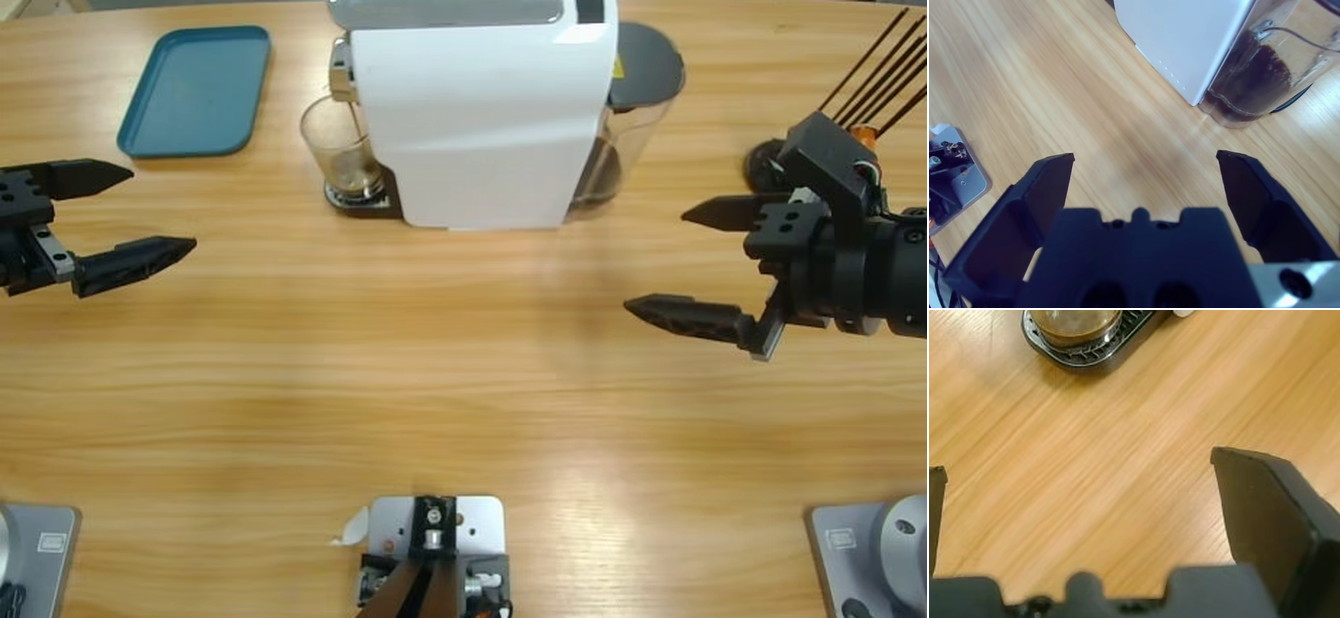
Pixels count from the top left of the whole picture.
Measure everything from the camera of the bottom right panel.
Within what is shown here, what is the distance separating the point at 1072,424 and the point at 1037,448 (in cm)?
3.1

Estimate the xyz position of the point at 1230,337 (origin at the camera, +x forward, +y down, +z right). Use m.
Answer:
(0.313, -0.096, 0.071)

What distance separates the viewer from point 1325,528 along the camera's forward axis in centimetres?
8.2

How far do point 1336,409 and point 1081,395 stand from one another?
7.08 inches

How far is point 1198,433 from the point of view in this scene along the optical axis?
0.923 ft

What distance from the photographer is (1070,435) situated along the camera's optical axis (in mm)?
277

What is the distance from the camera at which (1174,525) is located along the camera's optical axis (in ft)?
0.838

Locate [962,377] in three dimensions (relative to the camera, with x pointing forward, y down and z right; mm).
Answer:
(293, -70, -137)

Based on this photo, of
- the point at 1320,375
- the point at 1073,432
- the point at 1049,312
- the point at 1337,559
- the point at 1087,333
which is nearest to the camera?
the point at 1337,559

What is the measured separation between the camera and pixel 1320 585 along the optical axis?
0.083 metres

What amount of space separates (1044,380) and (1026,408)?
27mm

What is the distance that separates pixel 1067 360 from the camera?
273 mm

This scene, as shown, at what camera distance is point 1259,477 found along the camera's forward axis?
0.333ft

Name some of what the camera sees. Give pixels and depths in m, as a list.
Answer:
- coffee (1072, 331): 0.252 m

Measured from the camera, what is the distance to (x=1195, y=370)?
0.301 meters

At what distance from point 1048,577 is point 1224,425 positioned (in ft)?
0.535

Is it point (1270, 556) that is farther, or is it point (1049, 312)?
point (1049, 312)

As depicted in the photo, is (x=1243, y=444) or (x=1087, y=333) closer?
(x=1087, y=333)
